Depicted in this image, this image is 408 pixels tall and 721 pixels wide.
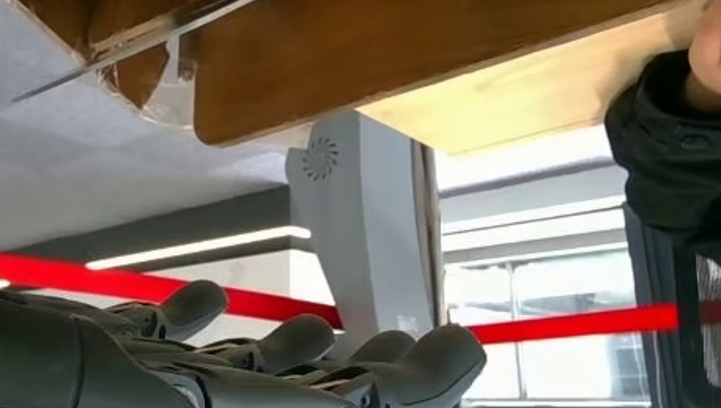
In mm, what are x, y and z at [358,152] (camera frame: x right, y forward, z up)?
(-8, 1351, 103)

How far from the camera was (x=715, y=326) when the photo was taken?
992mm

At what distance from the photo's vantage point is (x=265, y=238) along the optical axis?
3312 millimetres

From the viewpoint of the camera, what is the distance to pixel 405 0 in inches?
6.42

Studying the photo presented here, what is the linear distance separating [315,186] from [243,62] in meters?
1.201

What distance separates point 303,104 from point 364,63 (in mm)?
20

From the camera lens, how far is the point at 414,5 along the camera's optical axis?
161 mm

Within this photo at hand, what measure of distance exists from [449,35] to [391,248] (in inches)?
48.31

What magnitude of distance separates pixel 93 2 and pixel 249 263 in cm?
322.2

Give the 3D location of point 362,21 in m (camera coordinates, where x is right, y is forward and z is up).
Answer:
(0.000, 0.169, 0.046)

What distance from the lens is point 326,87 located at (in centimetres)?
17.0

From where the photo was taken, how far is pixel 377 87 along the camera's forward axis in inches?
6.36

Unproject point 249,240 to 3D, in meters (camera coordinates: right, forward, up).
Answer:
(-0.561, 3.368, -0.180)

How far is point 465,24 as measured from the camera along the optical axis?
0.152m

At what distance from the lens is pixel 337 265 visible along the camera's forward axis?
1.325 m

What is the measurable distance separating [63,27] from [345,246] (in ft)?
3.813

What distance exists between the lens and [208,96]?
0.193m
